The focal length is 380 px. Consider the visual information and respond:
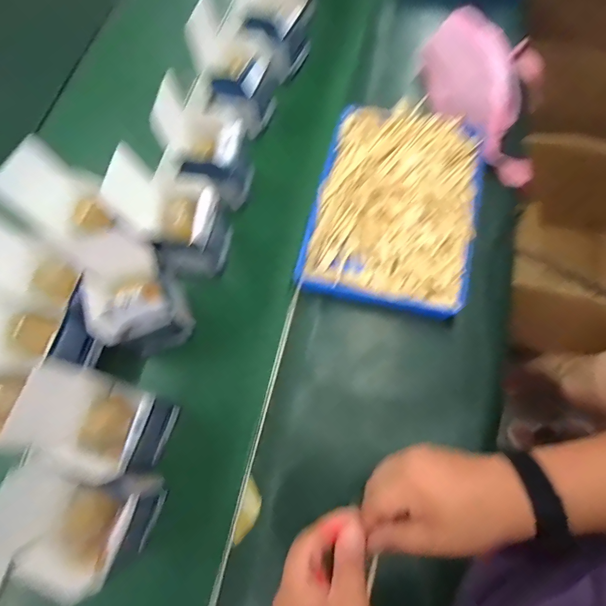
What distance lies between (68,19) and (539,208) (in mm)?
1560

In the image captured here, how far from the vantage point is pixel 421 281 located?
52.8 centimetres

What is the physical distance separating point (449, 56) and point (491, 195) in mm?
233

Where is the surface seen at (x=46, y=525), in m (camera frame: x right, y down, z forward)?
(-0.252, 0.219, 0.372)

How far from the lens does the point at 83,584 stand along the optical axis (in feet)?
1.242

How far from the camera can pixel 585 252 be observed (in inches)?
41.17

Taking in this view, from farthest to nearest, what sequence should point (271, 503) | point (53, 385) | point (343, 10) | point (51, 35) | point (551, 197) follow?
point (51, 35)
point (551, 197)
point (343, 10)
point (271, 503)
point (53, 385)

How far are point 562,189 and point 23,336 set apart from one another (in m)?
1.193

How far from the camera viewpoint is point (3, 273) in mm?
475

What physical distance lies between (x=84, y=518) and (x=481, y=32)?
0.843m

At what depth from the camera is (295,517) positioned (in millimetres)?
522

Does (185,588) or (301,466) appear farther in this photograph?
(185,588)

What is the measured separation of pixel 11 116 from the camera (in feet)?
4.068

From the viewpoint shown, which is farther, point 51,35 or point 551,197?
point 51,35

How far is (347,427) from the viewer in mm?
597

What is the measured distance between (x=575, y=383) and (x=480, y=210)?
1.316 feet

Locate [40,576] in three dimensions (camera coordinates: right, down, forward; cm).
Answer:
(-24.6, 25.6, 35.4)

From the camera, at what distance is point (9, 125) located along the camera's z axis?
4.078 ft

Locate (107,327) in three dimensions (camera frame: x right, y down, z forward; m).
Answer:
(-0.236, 0.030, 0.457)

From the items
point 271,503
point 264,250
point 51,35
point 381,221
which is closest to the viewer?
point 271,503

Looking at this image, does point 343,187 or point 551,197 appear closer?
point 343,187

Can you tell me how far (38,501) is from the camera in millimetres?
371

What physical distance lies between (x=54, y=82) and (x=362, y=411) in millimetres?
1477
